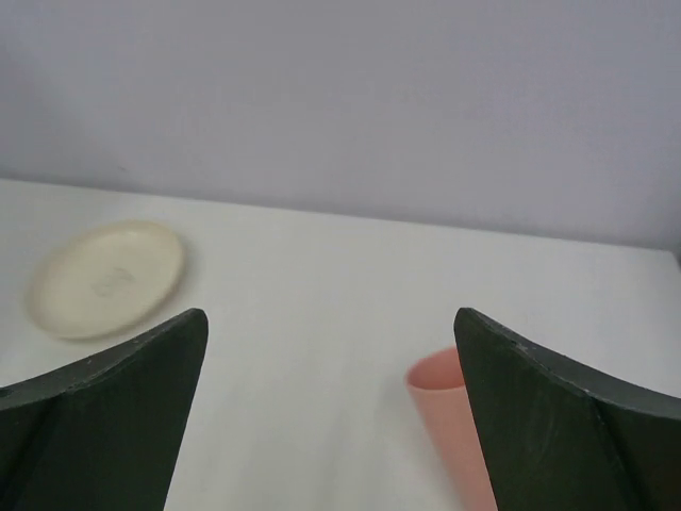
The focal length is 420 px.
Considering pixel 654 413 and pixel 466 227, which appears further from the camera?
pixel 466 227

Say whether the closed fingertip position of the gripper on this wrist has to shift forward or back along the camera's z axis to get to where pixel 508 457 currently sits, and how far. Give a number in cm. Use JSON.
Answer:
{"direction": "back", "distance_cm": 4.3}

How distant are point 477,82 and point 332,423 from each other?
0.392 meters

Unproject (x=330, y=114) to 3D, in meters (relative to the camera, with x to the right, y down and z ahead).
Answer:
(-0.013, -0.182, 0.523)

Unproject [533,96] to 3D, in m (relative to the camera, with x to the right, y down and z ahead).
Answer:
(0.214, -0.180, 0.457)

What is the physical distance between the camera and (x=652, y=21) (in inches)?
15.18

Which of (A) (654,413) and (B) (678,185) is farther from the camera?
(B) (678,185)

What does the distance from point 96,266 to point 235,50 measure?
13.11 inches

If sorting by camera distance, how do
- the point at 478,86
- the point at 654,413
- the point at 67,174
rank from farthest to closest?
the point at 67,174
the point at 478,86
the point at 654,413

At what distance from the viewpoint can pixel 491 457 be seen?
0.117 m

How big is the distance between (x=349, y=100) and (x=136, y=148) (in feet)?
1.125

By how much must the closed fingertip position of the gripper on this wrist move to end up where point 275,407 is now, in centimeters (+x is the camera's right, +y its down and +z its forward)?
(-6.1, 12.7, 26.5)

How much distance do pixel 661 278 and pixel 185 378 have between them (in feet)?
1.946

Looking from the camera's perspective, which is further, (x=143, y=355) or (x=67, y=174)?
(x=67, y=174)

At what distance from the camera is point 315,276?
53.2cm

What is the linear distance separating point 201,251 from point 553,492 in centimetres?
53.9

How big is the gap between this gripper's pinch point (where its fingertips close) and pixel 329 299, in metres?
0.358

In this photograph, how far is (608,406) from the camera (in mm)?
69

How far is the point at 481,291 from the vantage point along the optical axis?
507 mm

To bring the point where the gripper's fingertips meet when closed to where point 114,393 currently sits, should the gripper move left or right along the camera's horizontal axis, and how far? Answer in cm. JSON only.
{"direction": "left", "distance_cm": 4.4}

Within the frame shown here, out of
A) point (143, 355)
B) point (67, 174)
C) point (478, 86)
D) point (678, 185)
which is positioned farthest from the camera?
point (67, 174)

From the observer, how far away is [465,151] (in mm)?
525

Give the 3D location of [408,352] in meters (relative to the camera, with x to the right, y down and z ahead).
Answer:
(0.073, 0.101, 0.451)

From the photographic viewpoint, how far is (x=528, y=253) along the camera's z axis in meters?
0.549

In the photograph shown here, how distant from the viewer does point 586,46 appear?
0.410 m

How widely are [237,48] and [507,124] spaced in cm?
32.7

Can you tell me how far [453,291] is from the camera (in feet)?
1.667
